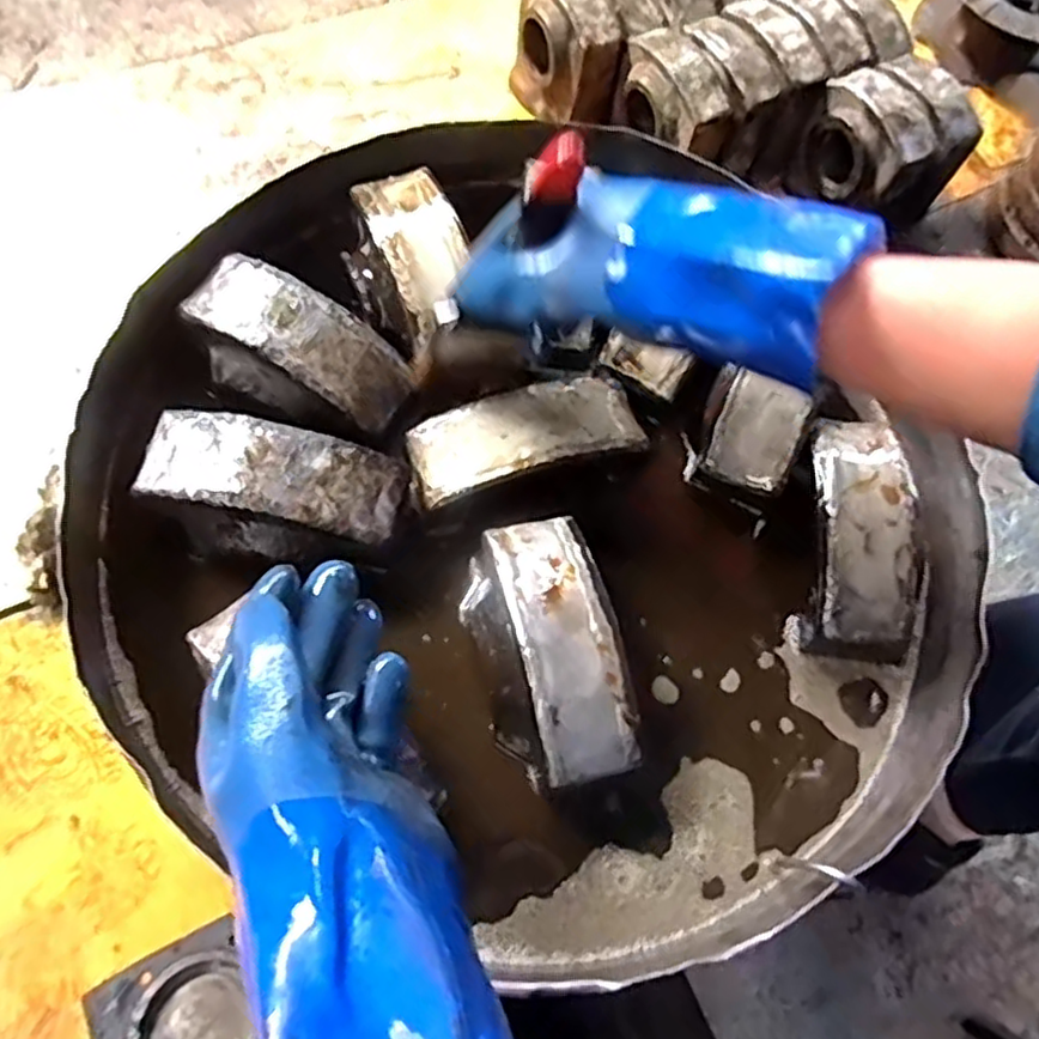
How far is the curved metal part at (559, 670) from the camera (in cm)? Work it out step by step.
Edge pixels: (511, 524), (587, 783)
True size ≈ 16.7 cm
Apparent size = √((587 − 511)² + (783 − 524)²) = 270 px
Focal length ≈ 800 px
Depth = focal length × true size / apparent size = 800 × 16.7 / 270 = 49.5 cm
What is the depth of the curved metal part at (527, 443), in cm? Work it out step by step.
Edge pixels: (412, 470), (630, 407)
True size ≈ 15.4 cm
Apparent size = √((630 − 412)² + (470 − 407)²) = 227 px
Depth = focal length × true size / apparent size = 800 × 15.4 / 227 = 54.3 cm
